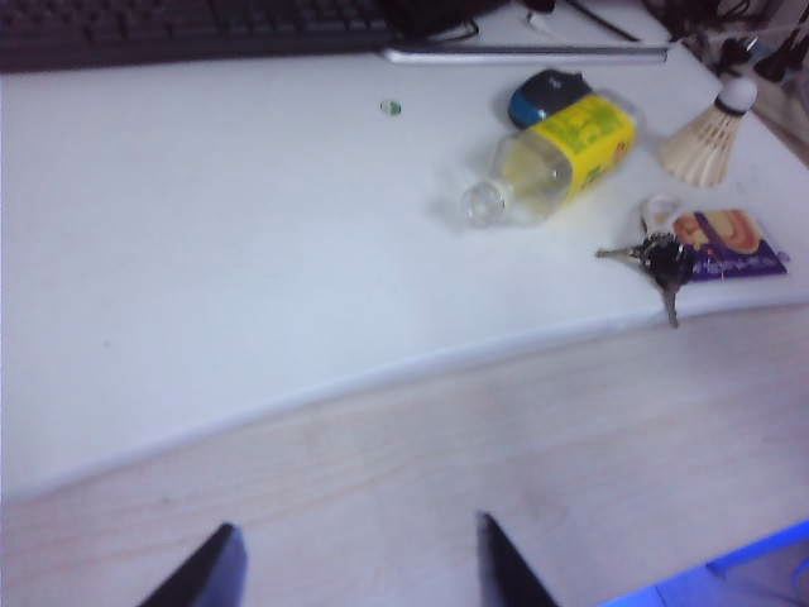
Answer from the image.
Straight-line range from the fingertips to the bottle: 35 cm.
